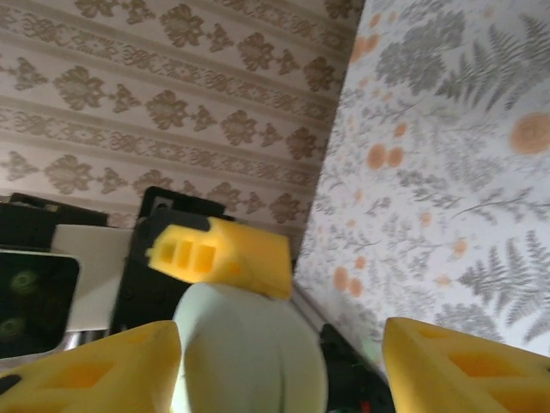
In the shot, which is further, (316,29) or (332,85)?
(332,85)

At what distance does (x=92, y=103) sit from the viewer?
0.546 metres

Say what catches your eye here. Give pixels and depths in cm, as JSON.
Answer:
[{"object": "case", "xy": [249, 352], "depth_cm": 7.9}]

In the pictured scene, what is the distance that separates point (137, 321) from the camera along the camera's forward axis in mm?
161

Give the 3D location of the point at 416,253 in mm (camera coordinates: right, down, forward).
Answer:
(174, 59, 419)

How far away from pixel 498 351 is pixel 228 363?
0.199 feet

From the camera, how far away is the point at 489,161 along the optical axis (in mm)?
350

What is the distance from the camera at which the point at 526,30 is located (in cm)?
33.4

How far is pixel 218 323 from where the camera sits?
91 mm

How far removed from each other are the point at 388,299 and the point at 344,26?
0.534 metres

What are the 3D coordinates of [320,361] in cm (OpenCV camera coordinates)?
(1.1, 3.9, 8.4)

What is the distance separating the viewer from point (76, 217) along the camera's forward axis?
21.5 cm

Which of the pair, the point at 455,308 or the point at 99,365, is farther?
the point at 455,308

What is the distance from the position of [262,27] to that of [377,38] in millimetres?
209

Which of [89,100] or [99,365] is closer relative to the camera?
[99,365]

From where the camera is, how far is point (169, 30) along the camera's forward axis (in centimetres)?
55.9

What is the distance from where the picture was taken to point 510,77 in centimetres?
34.2

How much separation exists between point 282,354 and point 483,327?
0.337 metres
